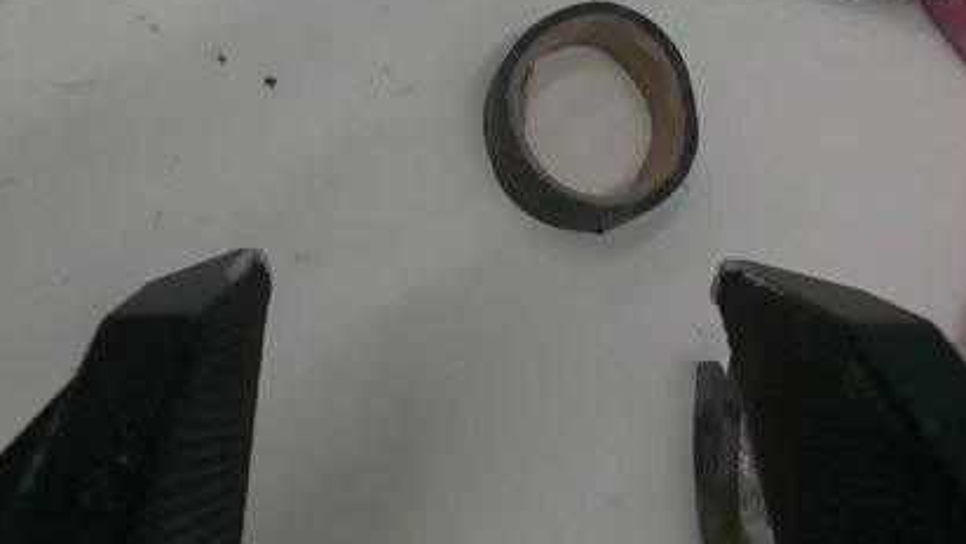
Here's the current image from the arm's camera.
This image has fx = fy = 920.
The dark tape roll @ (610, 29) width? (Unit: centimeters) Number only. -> 4.2
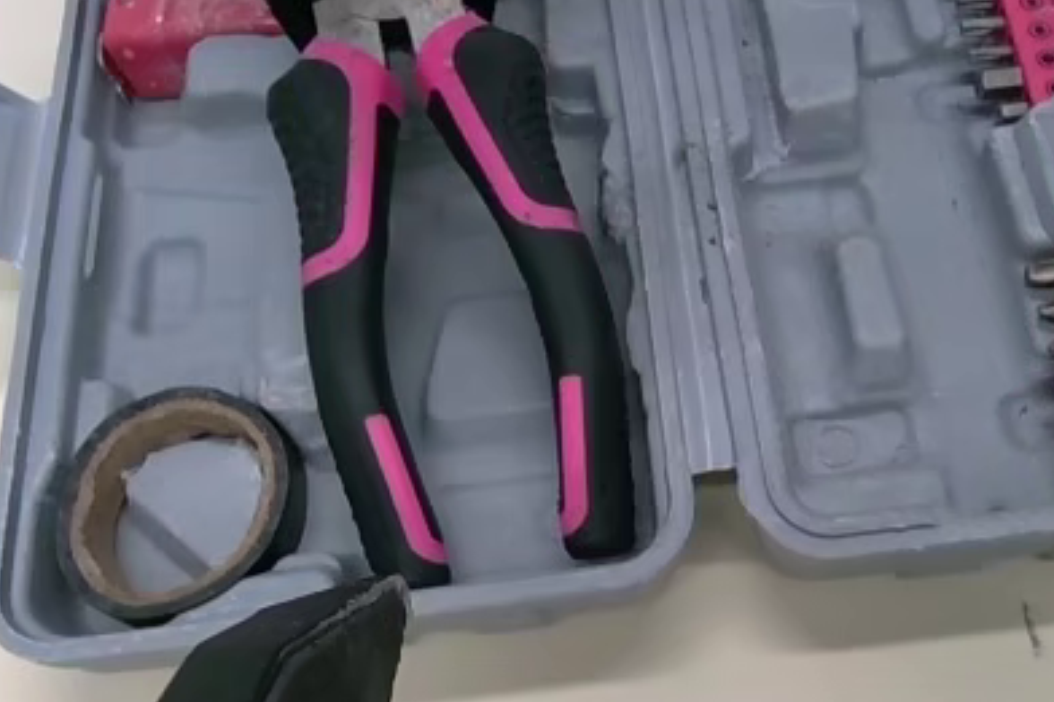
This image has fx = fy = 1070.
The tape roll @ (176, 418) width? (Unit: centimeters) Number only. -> 4.4
